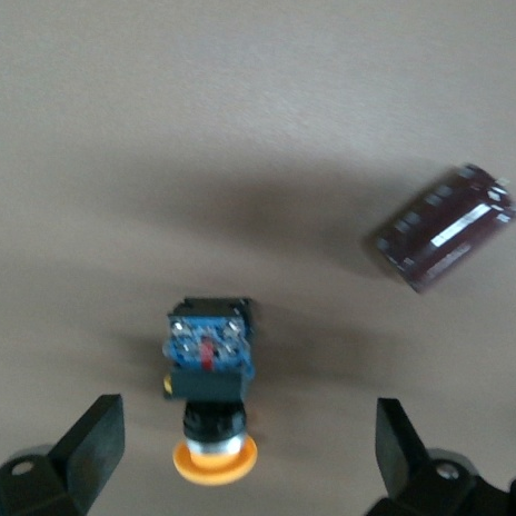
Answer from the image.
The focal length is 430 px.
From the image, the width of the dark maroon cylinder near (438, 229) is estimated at thirty-one millimetres.
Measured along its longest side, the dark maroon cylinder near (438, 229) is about fifty-two millimetres.
